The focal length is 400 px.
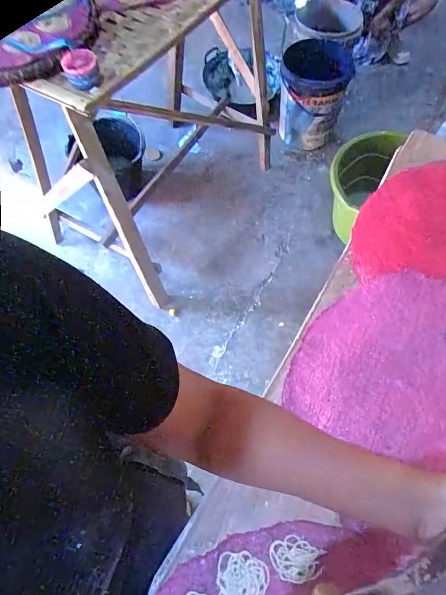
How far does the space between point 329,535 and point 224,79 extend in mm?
2582

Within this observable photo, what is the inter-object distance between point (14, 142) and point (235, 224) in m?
1.25

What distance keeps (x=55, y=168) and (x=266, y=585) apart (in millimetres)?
2064

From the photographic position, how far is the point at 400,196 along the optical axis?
588mm

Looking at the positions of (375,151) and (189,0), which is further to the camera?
(375,151)

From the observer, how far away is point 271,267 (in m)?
1.68

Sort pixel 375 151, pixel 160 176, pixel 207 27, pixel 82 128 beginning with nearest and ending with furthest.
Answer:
pixel 82 128 < pixel 375 151 < pixel 160 176 < pixel 207 27

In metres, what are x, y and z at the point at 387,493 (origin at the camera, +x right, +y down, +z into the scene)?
(0.151, 0.180, 0.359)

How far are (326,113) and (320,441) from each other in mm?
1768

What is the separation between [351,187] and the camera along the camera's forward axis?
1669 millimetres

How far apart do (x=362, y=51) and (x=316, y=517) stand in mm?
2624

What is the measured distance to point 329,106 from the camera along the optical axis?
1.77m

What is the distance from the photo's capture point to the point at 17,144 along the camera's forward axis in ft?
6.79

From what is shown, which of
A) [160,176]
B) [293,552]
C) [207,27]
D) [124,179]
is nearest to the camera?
[293,552]

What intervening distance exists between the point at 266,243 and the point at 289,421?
144.4 cm

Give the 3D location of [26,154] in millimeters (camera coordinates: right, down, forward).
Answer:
(-1010, -736, 2055)

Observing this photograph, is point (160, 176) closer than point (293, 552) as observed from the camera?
No

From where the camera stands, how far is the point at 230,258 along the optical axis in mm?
1706

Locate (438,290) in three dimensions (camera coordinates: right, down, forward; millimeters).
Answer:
(287, -9, 523)

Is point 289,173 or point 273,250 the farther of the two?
point 289,173

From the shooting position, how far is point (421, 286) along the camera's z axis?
1.736 feet

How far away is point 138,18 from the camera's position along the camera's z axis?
977mm

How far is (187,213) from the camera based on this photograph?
176.4 cm
